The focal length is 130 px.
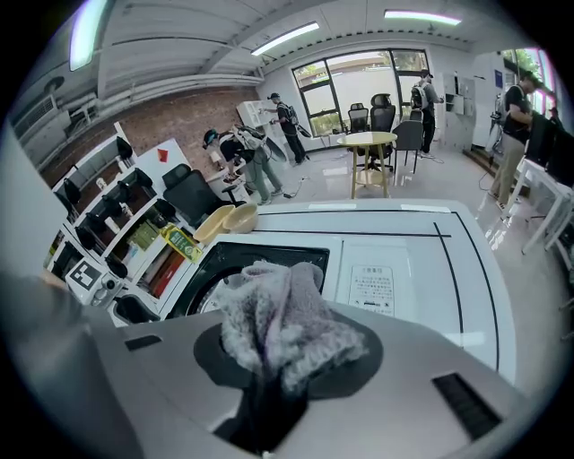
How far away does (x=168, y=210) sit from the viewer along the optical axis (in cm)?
129.0

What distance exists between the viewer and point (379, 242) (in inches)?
8.75

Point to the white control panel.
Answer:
(385, 282)

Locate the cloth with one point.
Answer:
(277, 314)

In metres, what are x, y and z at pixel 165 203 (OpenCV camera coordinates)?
(-1.438, -0.343, 1.235)

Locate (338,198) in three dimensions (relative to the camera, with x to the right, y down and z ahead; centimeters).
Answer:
(69.0, -47.7, 181.4)

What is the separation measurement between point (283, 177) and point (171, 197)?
7.795ft

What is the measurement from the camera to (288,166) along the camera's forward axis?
11.562ft

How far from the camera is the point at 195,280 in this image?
7.94 inches

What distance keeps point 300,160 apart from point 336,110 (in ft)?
6.42

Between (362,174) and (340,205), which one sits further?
(362,174)

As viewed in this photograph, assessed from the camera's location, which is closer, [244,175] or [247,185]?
[244,175]

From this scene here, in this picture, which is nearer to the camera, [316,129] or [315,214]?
[315,214]

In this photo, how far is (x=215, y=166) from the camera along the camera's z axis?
2452mm

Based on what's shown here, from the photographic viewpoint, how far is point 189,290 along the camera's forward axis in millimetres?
187

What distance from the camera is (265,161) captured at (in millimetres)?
2008

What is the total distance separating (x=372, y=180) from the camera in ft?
4.61

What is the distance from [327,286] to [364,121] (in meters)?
4.20

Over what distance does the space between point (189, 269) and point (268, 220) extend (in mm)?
305
